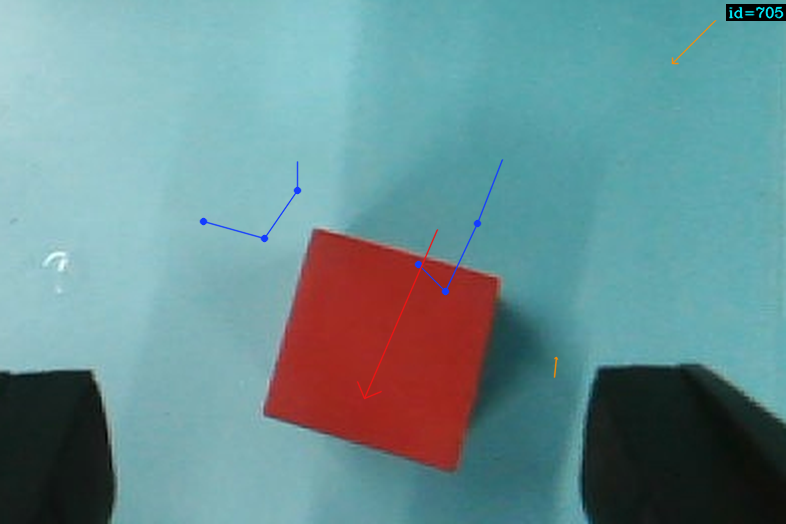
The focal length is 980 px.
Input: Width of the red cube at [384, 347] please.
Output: 1.4 inches
